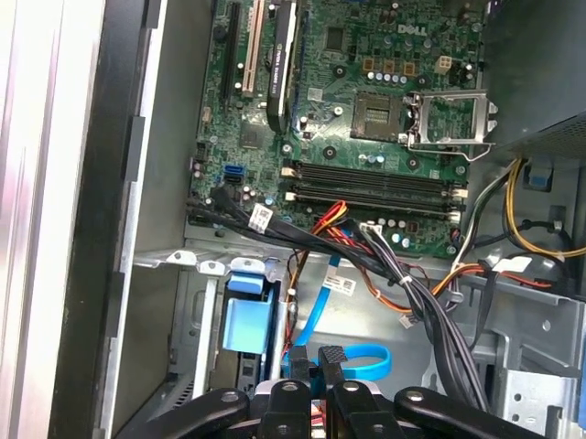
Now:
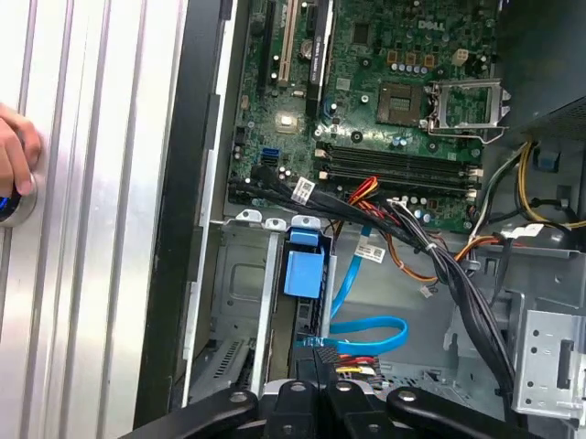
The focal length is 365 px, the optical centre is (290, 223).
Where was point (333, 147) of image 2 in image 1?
[303, 165]
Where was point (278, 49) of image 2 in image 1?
[243, 56]
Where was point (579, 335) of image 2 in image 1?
[569, 401]
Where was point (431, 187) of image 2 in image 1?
[410, 210]
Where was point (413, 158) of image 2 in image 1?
[391, 176]
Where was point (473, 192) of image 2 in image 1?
[457, 215]
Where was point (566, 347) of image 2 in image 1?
[553, 413]
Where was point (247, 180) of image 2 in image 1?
[208, 201]
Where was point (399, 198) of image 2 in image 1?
[375, 222]
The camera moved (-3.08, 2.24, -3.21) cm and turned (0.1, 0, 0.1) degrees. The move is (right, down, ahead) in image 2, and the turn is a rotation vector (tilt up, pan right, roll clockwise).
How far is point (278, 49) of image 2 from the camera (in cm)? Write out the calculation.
Same point in image 1: (243, 56)
Lens distortion: small
Corrected for the turn = (243, 56) rotated by (-0.1, 0, -0.1) degrees = (243, 57)
Disparity in x = 243 - 278 = -35 px
Pixels from centre = 243 - 290 = -47 px
Depth = (focal length * move right - pixels from centre * move ahead) / disparity = (365 * (-3.08) - (-47) * (-3.21)) / (-35) = (-1124.2 - 150.87) / (-35) = -1275.07 / (-35) = 36.4 cm
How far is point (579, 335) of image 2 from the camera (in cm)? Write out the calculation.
Same point in image 1: (569, 401)
Lens distortion: small
Corrected for the turn = (569, 401) rotated by (-0.1, 0, -0.1) degrees = (570, 401)
Disparity in y = 401 - 335 = 66 px
Pixels from centre = 401 - 223 = 178 px
Depth = (focal length * move down - pixels from centre * move ahead) / disparity = (365 * 2.24 - 178 * (-3.21)) / 66 = (817.6 - (-571.38)) / 66 = 1388.98 / 66 = 21.0 cm
